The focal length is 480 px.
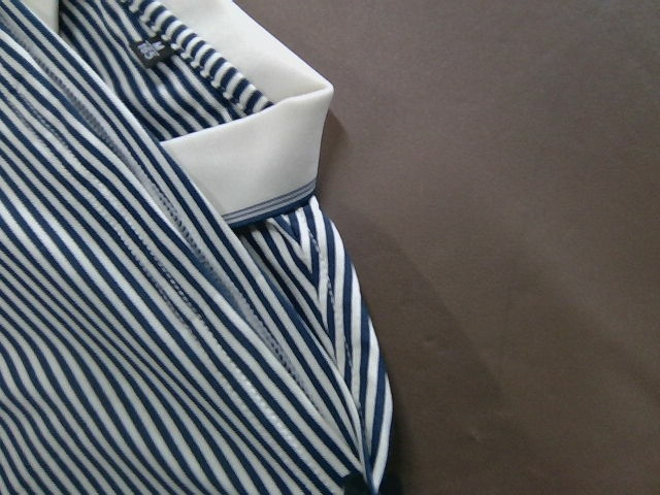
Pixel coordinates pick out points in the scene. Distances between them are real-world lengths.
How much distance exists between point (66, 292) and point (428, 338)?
13.2 centimetres

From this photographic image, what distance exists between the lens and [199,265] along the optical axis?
6.87 inches

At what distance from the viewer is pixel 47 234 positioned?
17.3cm

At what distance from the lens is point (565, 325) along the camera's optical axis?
0.548 feet

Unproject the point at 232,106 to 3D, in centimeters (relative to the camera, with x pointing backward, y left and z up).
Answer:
(-18.9, 3.9, 5.5)

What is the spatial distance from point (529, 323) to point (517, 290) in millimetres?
12

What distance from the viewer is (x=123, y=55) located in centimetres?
20.1

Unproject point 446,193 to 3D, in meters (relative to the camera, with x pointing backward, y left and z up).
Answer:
(-0.179, -0.043, 0.020)

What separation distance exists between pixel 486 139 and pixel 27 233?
0.17 metres

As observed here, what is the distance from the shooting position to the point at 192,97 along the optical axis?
191 mm

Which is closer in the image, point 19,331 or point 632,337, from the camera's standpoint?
point 632,337

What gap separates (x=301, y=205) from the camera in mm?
182

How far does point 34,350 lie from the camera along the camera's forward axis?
18.2cm

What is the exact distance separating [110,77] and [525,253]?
0.595 ft

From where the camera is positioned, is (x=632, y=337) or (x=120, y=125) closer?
(x=632, y=337)

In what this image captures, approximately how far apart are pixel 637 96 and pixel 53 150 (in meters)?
0.22

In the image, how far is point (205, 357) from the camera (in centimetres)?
16.6

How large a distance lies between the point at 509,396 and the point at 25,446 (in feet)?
0.60

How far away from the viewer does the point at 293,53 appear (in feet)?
0.64

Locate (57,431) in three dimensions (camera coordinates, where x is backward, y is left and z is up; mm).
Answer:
(-178, 103, -70)
